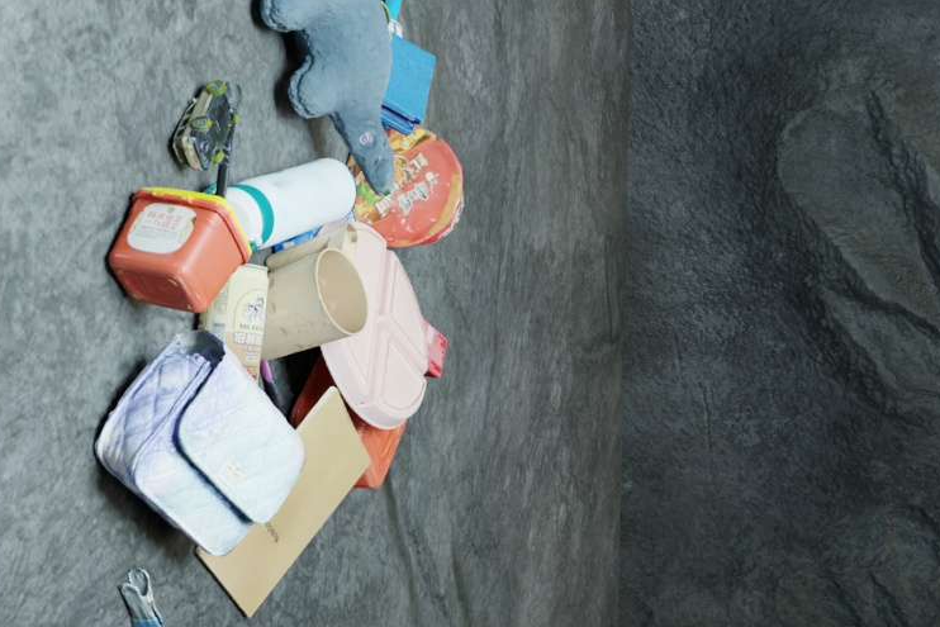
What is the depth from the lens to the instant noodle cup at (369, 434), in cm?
129.3
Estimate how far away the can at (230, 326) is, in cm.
103.6
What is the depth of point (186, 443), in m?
0.930
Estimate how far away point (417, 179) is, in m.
1.293
